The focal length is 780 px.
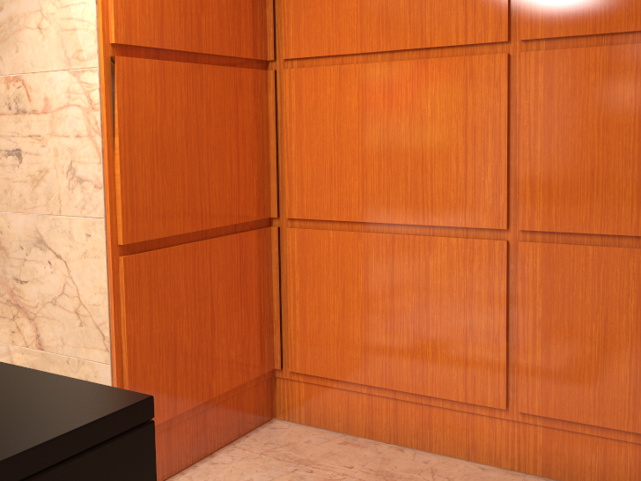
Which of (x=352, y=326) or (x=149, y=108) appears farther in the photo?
(x=352, y=326)

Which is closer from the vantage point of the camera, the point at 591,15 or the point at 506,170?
the point at 591,15

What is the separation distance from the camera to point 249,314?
3.90 m

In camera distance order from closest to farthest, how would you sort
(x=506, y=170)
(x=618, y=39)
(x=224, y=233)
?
(x=618, y=39)
(x=506, y=170)
(x=224, y=233)

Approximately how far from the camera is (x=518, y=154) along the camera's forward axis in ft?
11.0

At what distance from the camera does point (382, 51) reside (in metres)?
3.60

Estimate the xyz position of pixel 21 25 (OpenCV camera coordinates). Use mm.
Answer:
(-1256, -900, 3184)

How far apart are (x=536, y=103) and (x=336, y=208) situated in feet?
3.51

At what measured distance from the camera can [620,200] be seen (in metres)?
3.16

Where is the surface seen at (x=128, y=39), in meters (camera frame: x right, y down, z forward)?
(-0.77, -0.81, 3.06)

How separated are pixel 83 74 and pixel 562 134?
6.43 ft

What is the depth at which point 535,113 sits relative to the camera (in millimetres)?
3277

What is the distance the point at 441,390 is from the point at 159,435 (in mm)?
1291

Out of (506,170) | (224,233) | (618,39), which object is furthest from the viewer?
(224,233)

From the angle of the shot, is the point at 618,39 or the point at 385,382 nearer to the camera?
the point at 618,39

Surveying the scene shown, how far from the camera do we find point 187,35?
3.37m

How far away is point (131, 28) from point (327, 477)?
6.90 feet

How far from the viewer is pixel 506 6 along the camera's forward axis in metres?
3.28

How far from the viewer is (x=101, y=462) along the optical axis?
1.07 metres

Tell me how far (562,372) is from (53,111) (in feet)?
7.84

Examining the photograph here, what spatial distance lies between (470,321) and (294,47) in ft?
5.13

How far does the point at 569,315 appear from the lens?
3.32m

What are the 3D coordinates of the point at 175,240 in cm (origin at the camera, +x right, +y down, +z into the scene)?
(-64, 0, 342)
